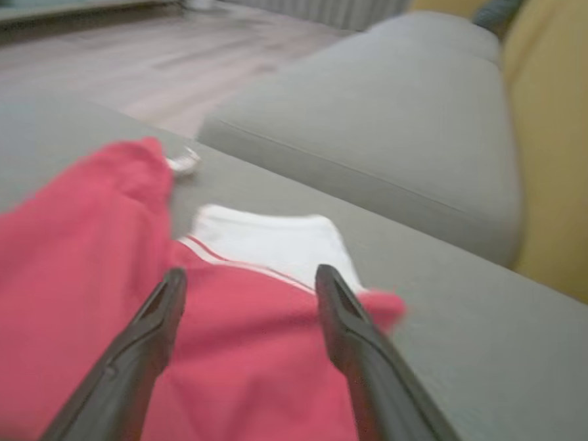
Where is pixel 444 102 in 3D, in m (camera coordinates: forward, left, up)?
(0.751, -0.312, 0.246)

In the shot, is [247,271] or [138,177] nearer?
[247,271]

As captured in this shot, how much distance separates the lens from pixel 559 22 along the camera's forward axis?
1.027m

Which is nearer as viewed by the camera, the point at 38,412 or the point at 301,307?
the point at 38,412

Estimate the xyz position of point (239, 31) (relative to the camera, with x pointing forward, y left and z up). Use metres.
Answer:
(2.642, 0.436, 1.486)

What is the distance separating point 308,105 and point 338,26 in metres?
3.348

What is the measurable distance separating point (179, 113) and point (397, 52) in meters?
0.838

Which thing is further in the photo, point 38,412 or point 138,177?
point 138,177

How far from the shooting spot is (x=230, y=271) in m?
0.209

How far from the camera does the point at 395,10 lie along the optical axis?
3240 millimetres

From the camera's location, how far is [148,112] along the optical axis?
129.7 cm

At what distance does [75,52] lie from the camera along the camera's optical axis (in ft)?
5.662

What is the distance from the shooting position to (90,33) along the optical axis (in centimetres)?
206.2

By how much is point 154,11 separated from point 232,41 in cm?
107.7

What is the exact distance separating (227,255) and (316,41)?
291.6cm

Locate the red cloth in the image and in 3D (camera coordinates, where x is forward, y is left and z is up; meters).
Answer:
[22,282], at (0.186, 0.178, -0.040)

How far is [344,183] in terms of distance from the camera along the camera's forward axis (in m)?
0.525

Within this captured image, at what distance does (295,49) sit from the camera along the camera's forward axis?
8.113 ft
